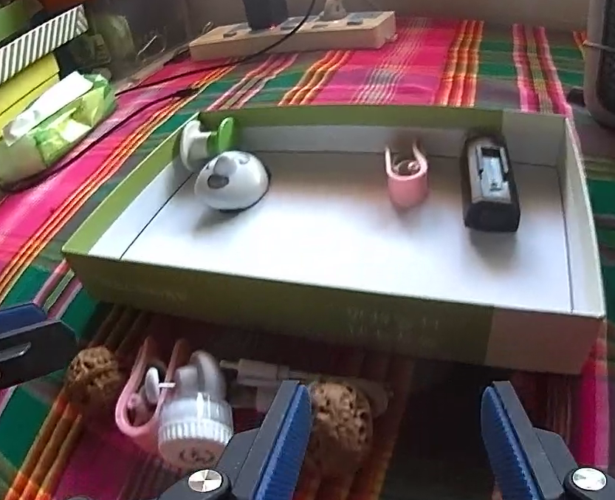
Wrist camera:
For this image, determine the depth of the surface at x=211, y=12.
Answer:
The camera is 65.8 cm from the surface at x=211, y=12.
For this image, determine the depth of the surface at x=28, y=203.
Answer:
The camera is 35.5 cm from the surface at x=28, y=203.
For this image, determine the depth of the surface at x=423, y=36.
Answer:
The camera is 46.5 cm from the surface at x=423, y=36.
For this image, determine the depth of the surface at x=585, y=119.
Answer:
The camera is 27.5 cm from the surface at x=585, y=119.
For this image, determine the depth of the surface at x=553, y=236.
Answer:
The camera is 19.4 cm from the surface at x=553, y=236.
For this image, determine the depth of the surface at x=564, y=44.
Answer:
The camera is 40.9 cm from the surface at x=564, y=44.
